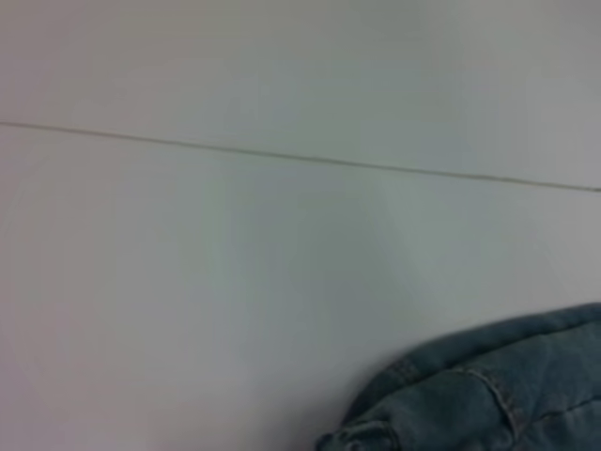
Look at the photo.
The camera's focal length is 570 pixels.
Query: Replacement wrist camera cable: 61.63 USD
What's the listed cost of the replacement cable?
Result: 61.63 USD
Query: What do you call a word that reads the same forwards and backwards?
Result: A palindrome
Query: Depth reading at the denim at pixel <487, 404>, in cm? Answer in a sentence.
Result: In this image, the depth of the denim at pixel <487, 404> is roughly 27.9 centimeters.
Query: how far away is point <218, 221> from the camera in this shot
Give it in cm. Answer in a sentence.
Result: In camera coordinates, point <218, 221> has a depth of 31.8 centimeters.
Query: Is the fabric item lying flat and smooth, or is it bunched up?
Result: It looks bunched up rather than lying flat and smooth.
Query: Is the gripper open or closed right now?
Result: Can't tell, no gripper visible
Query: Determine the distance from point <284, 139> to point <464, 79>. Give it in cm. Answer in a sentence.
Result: Measured point to point, point <284, 139> and point <464, 79> are 23.4 centimeters apart.
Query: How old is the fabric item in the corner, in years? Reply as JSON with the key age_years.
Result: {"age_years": "can't tell from the photo"}
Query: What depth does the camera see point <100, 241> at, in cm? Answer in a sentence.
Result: Relative to the camera, point <100, 241> sits at a depth of 28.3 centimeters.
